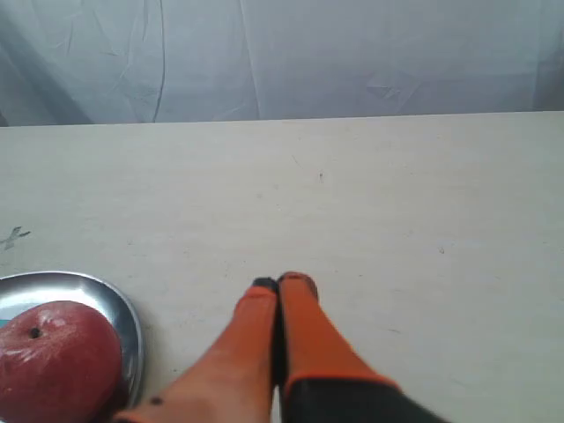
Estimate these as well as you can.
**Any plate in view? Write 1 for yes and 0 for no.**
1

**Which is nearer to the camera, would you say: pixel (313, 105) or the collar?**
No collar visible.

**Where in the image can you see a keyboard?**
No keyboard in this image.

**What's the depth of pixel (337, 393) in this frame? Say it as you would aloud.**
Seven centimetres.

